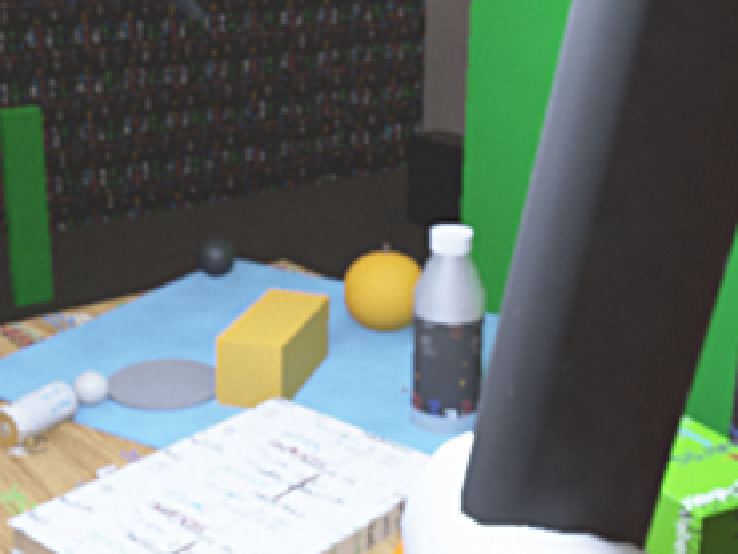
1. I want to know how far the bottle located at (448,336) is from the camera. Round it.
around 91 cm
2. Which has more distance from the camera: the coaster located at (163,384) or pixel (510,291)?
the coaster located at (163,384)
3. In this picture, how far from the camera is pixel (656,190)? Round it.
around 35 cm
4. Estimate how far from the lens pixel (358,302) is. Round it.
around 111 cm
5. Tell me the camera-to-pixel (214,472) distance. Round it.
around 83 cm
